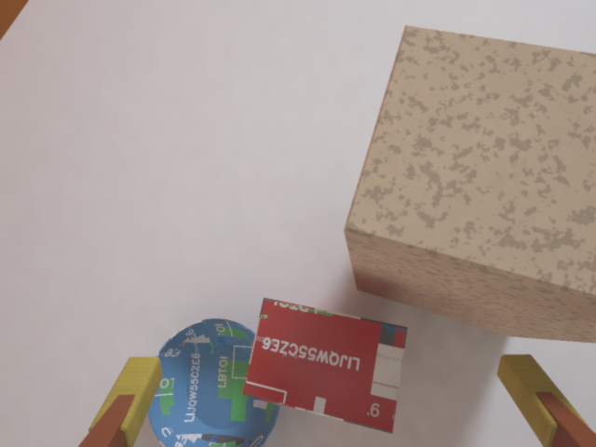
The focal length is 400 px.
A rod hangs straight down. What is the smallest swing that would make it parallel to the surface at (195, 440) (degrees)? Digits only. 43
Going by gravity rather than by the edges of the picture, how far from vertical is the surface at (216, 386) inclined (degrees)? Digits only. 90
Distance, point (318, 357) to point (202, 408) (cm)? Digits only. 16.1
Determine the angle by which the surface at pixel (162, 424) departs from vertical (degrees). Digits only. 31
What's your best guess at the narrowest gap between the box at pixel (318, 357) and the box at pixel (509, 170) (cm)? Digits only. 1.8
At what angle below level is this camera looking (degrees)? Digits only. 73
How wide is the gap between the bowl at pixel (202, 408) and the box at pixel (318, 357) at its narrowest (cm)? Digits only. 0.4
